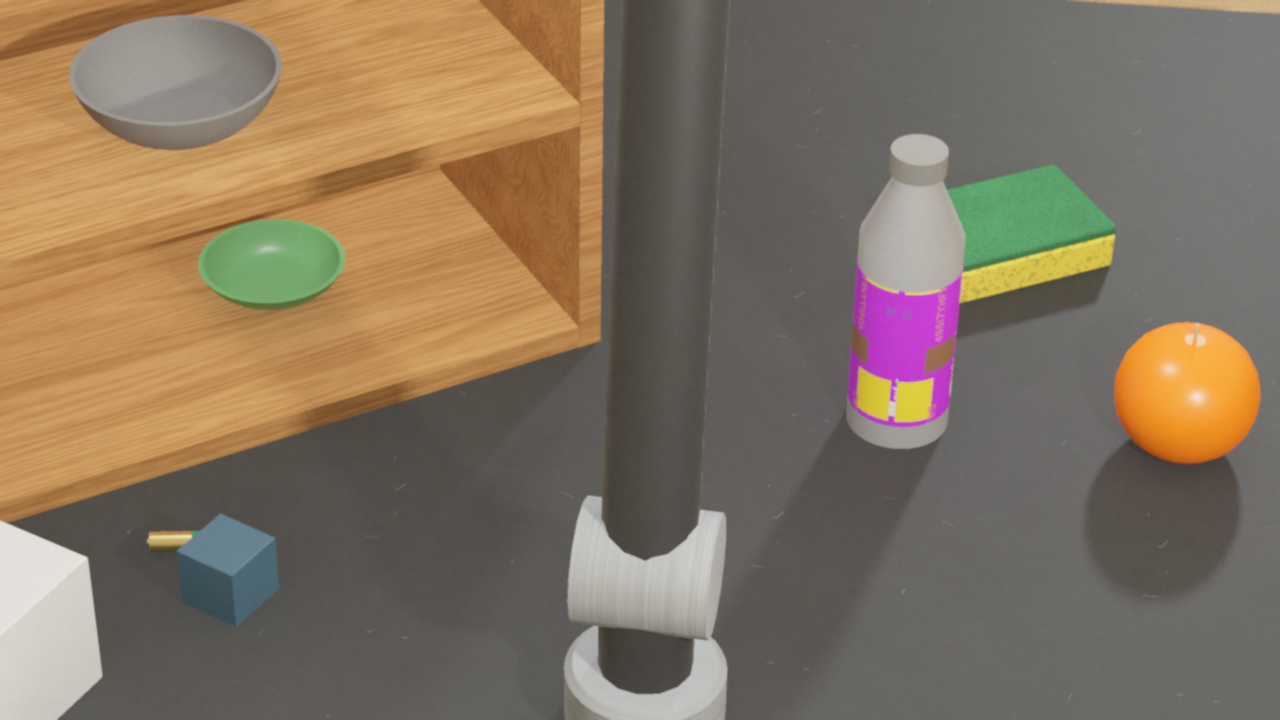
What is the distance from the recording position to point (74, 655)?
1.456 metres

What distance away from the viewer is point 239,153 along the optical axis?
1.570 m

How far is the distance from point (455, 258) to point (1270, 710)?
554mm

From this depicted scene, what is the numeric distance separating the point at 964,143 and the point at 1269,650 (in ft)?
1.589

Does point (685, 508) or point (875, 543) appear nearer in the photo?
point (685, 508)

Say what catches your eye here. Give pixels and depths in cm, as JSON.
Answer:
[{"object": "sponge", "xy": [1028, 231], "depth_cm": 176.2}]

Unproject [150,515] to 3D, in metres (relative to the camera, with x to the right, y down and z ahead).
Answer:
(-0.259, 0.082, 1.586)

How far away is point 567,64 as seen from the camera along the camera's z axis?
1.615 metres

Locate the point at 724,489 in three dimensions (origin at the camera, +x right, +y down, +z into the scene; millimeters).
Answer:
(45, 70, 1611)

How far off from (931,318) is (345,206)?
0.397 m

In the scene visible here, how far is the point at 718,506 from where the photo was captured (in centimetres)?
160.0

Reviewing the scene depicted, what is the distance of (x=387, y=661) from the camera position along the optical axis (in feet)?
4.916

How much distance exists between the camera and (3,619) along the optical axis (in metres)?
1.401

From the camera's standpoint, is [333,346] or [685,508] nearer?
[685,508]

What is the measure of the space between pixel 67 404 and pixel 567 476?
0.911 ft

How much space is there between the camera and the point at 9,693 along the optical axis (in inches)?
55.73

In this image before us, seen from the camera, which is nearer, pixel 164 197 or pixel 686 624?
pixel 686 624

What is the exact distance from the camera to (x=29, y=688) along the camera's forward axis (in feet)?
4.690
